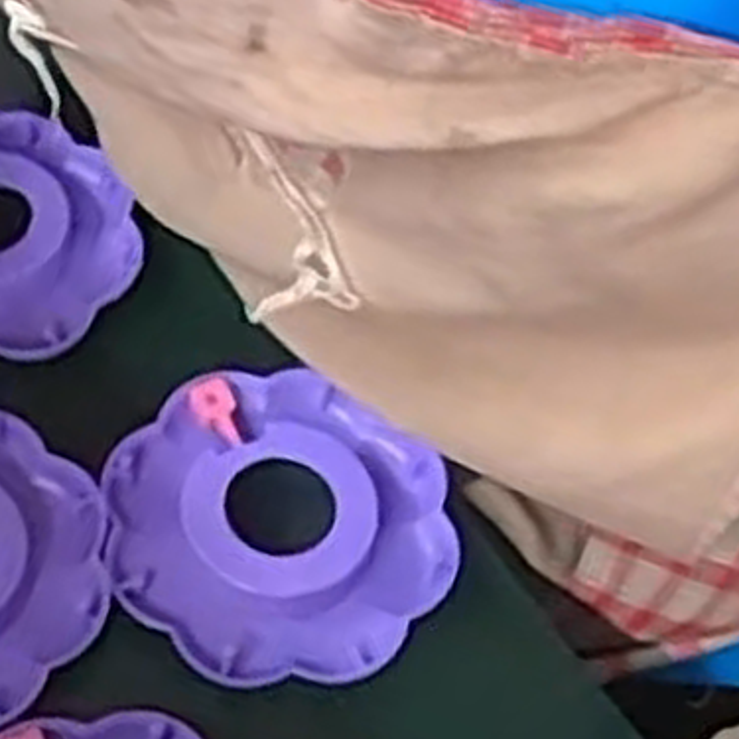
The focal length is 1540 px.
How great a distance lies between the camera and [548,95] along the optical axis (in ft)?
0.793

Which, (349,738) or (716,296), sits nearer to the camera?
(716,296)

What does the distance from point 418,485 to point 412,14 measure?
0.613 feet

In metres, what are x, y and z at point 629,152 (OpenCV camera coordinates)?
(0.040, -0.034, 0.245)

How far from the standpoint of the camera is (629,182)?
0.249 m

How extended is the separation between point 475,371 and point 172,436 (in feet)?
0.289

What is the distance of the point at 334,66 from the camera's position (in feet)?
0.858

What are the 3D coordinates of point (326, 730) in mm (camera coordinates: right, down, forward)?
(-11, 88, 376)

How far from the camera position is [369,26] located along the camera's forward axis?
0.240 meters

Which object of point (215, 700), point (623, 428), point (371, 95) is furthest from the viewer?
point (215, 700)

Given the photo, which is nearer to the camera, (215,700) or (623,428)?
(623,428)

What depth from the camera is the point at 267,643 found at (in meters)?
0.369

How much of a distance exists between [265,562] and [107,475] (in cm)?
4.6

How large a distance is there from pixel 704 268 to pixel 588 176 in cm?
2.8

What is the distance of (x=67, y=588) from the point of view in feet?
1.212

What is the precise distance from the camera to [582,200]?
255 millimetres

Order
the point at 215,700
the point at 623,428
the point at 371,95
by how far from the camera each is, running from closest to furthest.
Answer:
the point at 371,95 < the point at 623,428 < the point at 215,700

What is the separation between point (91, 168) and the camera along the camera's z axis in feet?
1.447

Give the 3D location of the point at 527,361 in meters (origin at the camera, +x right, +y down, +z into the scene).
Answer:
(0.034, -0.002, 0.343)

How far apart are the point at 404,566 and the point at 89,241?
5.16 inches

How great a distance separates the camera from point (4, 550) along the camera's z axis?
36.1 cm
